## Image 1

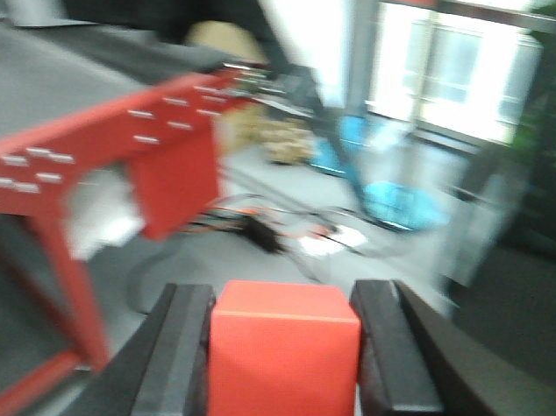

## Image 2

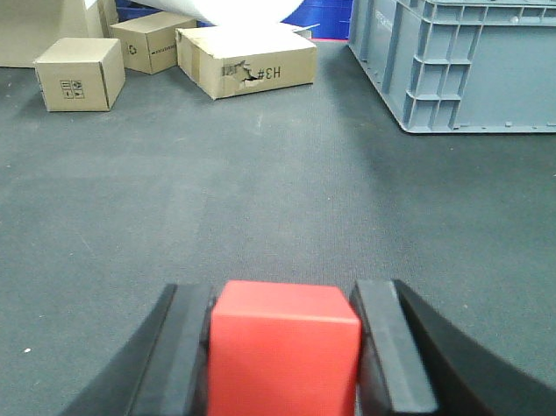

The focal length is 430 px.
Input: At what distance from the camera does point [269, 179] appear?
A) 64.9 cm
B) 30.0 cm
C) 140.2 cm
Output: A
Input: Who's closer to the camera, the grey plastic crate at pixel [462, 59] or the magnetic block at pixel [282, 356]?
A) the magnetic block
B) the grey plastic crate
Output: A
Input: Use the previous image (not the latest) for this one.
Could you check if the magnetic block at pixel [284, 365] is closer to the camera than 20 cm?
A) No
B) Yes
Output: B
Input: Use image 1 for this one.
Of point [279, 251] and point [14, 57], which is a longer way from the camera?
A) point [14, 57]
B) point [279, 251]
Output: B
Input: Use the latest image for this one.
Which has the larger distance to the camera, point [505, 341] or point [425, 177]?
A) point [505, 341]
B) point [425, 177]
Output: B
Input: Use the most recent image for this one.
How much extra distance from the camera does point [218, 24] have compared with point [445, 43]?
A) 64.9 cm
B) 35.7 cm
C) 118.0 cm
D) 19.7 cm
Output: B
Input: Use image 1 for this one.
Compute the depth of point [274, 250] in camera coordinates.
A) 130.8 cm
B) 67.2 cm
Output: A
